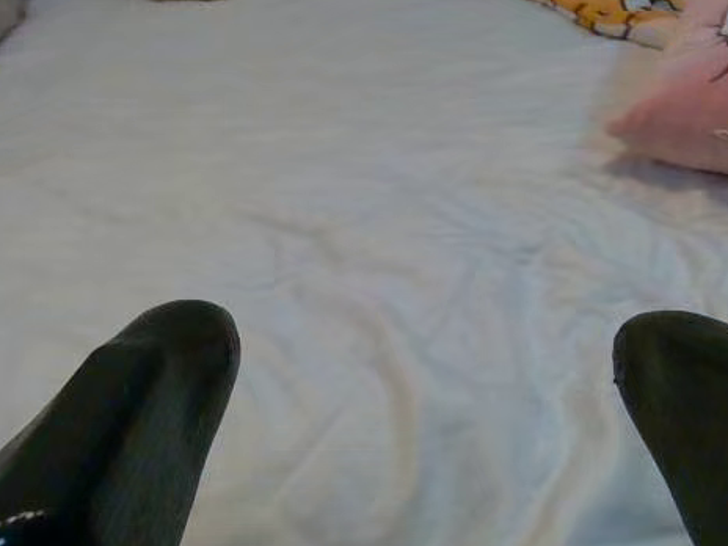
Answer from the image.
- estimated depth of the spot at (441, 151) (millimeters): 551
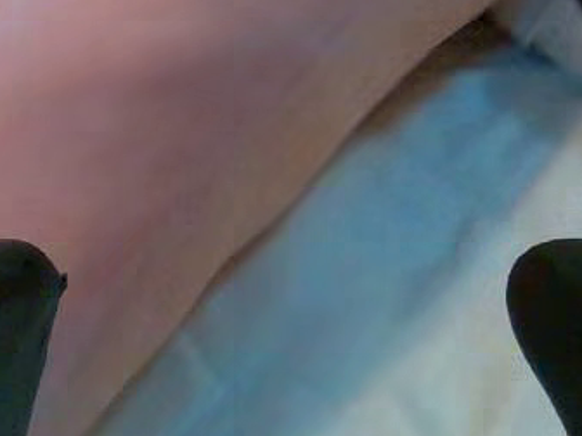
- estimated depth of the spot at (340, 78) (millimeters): 185
